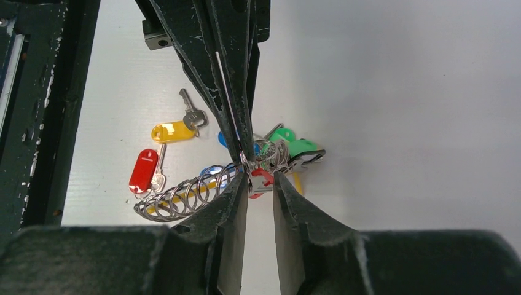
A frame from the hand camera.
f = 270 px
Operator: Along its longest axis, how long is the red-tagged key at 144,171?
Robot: 4.8 centimetres
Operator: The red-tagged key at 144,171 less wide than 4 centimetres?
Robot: Yes
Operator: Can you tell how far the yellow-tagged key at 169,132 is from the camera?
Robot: 28.7 centimetres
